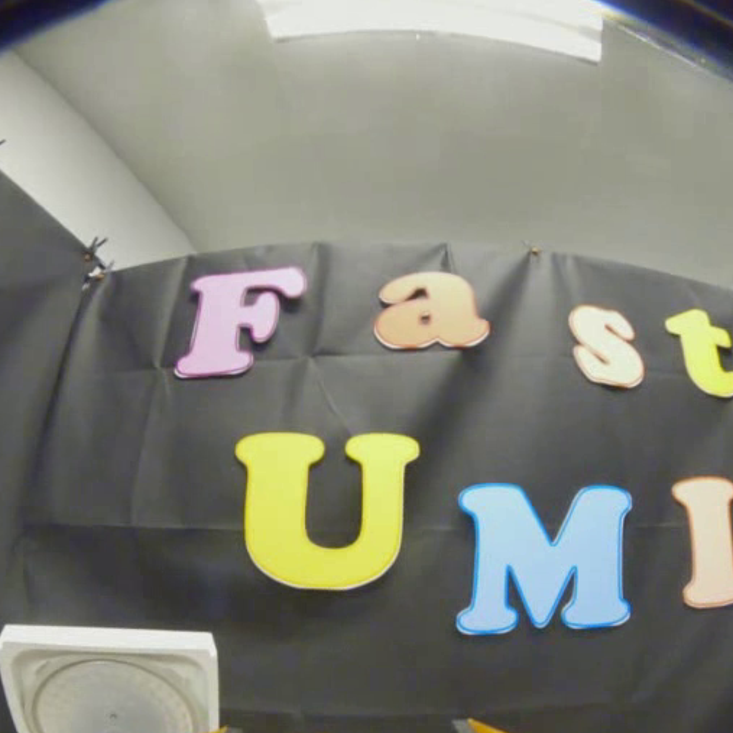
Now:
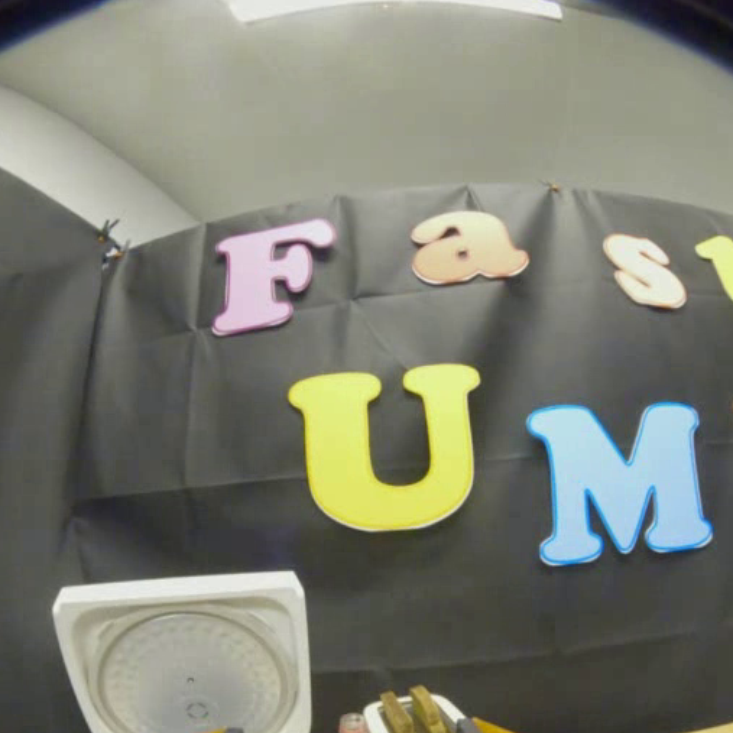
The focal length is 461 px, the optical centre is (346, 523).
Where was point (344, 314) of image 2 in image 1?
[301, 370]
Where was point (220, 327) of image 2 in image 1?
[182, 369]
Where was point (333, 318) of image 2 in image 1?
[290, 373]
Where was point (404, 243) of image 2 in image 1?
[371, 301]
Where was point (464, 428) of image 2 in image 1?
[398, 499]
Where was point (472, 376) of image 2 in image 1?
[412, 448]
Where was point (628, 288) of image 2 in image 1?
[584, 364]
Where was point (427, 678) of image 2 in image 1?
[336, 727]
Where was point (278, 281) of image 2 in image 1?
[243, 328]
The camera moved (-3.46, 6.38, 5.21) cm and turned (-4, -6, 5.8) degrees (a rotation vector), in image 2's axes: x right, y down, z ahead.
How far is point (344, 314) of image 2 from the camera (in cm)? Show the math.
In image 1: (301, 370)
Lens distortion: too large to triangulate
Estimated depth ≈ 88.2 cm
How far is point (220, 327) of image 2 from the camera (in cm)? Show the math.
In image 1: (182, 369)
Lens distortion: too large to triangulate
Estimated depth ≈ 94.0 cm
